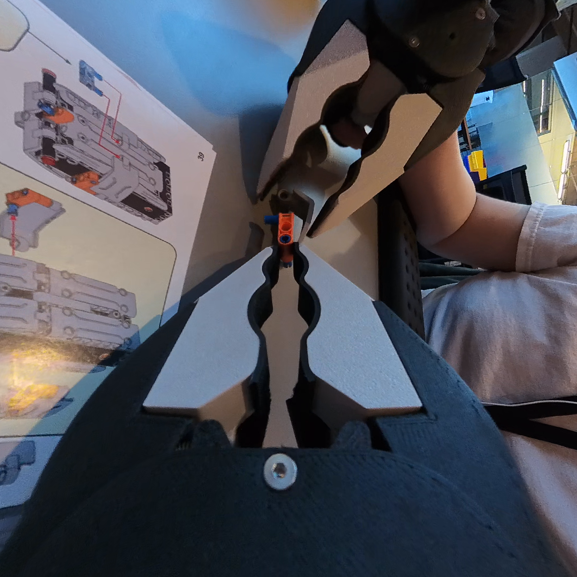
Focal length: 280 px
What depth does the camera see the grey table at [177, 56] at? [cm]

around 12.6cm

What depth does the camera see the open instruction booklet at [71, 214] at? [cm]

around 8.6cm

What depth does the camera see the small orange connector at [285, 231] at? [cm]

around 14.1cm

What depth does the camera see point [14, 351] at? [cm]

around 7.2cm

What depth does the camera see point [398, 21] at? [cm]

around 14.0cm

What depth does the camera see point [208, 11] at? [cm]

around 14.7cm

